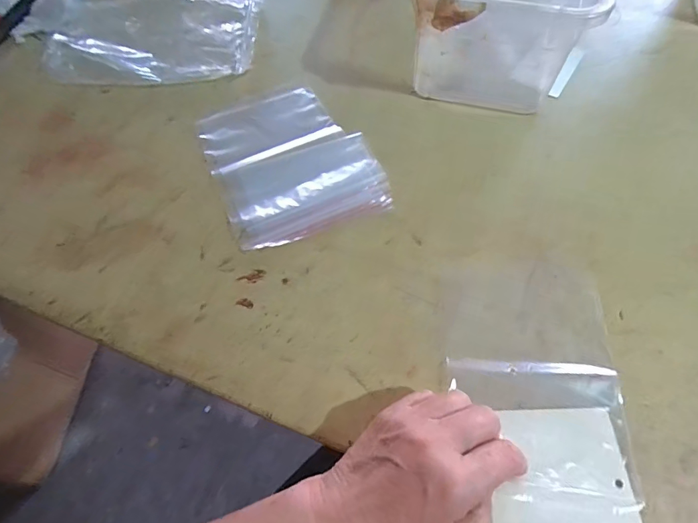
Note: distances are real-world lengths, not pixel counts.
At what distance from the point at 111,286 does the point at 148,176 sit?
124 mm

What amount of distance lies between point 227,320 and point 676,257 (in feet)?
1.297

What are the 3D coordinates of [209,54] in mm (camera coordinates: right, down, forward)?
(-176, -263, 561)

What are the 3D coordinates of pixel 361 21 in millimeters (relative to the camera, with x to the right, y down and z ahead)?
(16, -313, 571)

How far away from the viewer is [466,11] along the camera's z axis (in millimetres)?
377

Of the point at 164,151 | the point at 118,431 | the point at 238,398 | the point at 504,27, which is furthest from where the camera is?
the point at 118,431

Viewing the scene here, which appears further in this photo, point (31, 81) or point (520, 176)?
point (31, 81)

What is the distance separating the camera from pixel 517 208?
416mm

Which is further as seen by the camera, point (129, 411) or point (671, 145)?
point (129, 411)

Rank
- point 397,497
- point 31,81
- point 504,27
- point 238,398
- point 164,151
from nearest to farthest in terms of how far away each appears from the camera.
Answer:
point 397,497 → point 238,398 → point 164,151 → point 504,27 → point 31,81

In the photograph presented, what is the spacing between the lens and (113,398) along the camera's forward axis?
1.076 m

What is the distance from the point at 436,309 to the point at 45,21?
0.644 meters

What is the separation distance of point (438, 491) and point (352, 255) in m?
0.210

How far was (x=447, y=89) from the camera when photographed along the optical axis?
497 mm

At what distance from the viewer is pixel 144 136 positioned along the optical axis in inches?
19.07

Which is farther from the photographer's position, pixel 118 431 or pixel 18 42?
pixel 118 431

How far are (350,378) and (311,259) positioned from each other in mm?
114

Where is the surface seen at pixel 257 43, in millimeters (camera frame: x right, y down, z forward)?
(-114, -272, 550)

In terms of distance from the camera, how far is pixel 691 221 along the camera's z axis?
40.4 cm

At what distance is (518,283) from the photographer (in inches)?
14.84

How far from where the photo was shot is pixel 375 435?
0.280 meters

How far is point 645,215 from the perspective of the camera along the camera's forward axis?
409mm

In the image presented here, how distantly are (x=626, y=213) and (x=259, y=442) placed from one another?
0.896 metres
